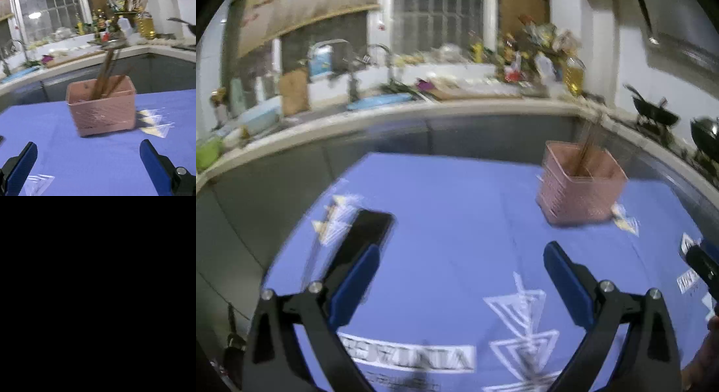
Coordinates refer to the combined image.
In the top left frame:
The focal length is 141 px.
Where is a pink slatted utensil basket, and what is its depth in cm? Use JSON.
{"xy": [101, 106], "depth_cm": 32.4}
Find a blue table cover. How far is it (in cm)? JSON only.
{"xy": [87, 159], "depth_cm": 30.6}
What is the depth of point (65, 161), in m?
0.311
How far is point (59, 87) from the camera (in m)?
0.809
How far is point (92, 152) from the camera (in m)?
0.323
